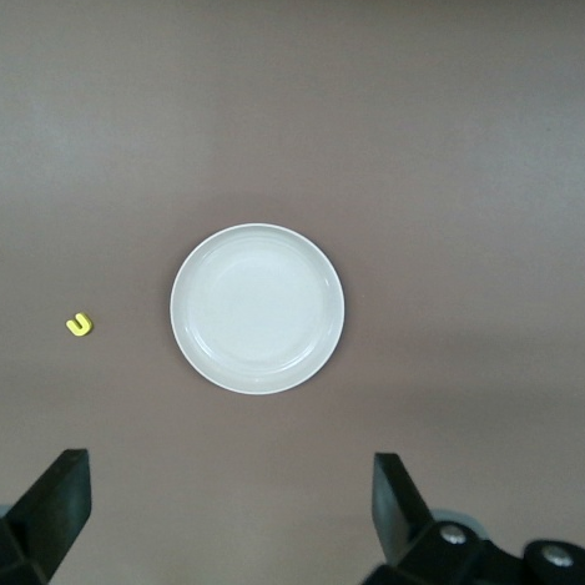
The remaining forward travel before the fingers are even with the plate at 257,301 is 16.1 inches.
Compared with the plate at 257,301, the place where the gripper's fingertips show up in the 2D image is lower.
